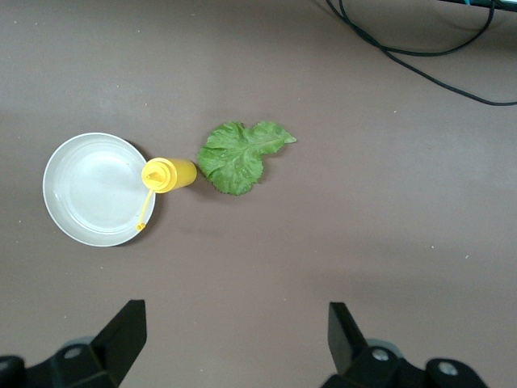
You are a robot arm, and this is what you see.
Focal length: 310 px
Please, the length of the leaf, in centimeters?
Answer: ~14.6 cm.
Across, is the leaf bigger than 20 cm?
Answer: Nope.
